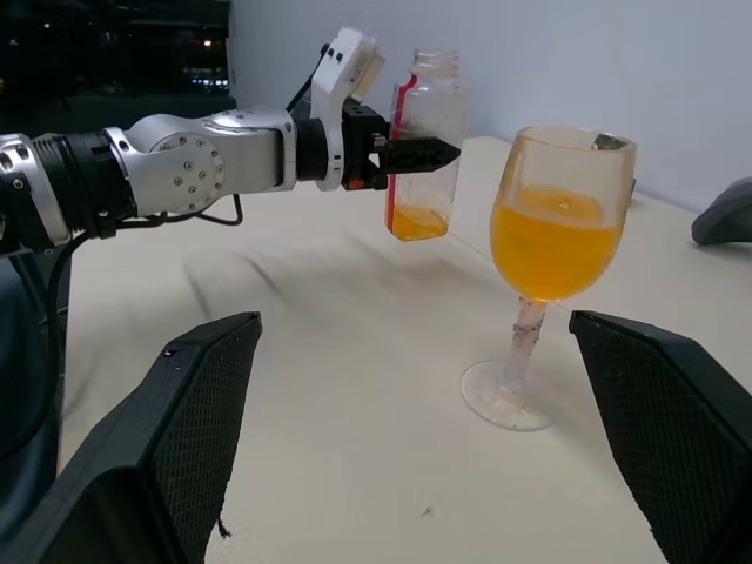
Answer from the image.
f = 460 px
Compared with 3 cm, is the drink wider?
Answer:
yes
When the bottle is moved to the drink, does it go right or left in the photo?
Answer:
right
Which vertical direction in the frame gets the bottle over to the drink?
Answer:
down
